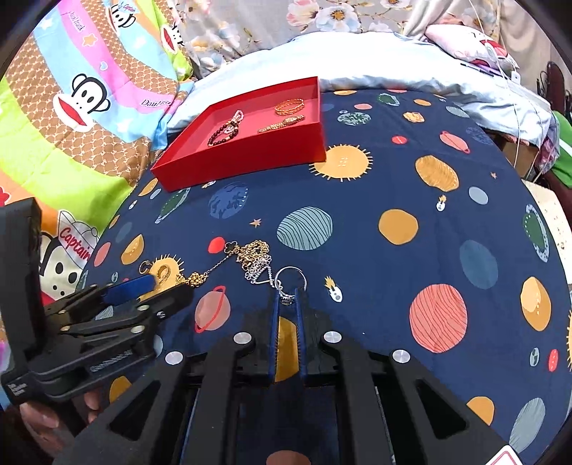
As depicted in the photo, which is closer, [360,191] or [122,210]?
[360,191]

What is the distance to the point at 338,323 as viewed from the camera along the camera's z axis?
0.138 metres

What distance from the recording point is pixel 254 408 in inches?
4.56

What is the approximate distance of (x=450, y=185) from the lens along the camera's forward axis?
0.568 feet

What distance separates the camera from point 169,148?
29.8 cm

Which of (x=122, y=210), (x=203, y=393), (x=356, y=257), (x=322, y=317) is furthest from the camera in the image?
(x=122, y=210)

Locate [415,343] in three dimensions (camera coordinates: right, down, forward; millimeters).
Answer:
(82, 65, 113)

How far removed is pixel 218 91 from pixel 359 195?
0.556 meters

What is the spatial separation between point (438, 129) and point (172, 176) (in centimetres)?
38.5

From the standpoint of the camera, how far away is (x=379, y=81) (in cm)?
33.9

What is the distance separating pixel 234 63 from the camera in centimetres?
80.2

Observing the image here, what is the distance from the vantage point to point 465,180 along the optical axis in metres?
0.171

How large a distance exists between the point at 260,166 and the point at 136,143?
0.420 meters

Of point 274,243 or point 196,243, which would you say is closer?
point 274,243

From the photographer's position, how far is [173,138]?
1.625 feet

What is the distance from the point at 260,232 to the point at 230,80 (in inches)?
25.69

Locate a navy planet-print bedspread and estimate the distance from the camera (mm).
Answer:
(393,186), 191 mm

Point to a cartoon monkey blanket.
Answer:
(72, 107)

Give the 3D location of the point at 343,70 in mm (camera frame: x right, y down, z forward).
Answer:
(126, -382, 376)

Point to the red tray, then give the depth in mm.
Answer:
(250,150), 232 mm
